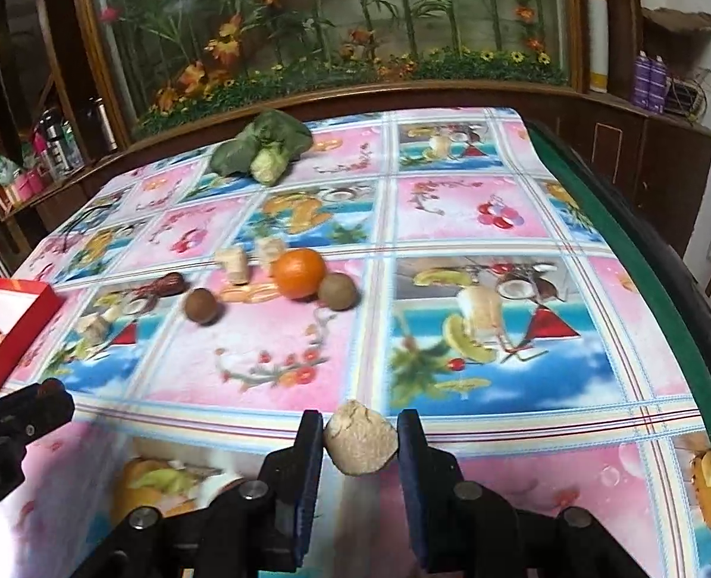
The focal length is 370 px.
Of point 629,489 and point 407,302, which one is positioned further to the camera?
point 407,302

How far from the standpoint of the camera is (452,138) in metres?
0.437

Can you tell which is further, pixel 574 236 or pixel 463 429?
pixel 574 236

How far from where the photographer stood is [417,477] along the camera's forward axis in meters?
0.076

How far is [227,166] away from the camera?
44.6 cm

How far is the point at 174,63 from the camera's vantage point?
1.121 m

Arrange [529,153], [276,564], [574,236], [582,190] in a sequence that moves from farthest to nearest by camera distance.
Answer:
[529,153] > [582,190] > [574,236] > [276,564]

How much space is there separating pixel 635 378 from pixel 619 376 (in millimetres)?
10

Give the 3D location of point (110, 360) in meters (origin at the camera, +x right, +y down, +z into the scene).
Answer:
(-0.179, 0.047, 0.221)

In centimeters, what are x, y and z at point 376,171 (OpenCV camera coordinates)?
(2.3, -13.3, 40.0)

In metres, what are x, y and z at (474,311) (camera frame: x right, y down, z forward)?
(0.070, 0.012, 0.207)

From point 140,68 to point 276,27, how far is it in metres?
0.617

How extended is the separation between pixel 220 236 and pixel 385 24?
1150 millimetres

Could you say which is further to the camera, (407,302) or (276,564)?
(407,302)

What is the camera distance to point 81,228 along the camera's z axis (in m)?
0.475

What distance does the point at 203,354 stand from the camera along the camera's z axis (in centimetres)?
21.1

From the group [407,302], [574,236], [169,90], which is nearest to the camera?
[407,302]

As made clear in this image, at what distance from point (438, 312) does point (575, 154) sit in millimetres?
343

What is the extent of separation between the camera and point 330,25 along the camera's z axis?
1.048 metres

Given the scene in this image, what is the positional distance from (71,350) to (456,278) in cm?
31.0

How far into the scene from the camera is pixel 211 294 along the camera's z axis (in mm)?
229

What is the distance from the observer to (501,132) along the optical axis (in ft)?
1.411

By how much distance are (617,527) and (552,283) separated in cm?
15.8
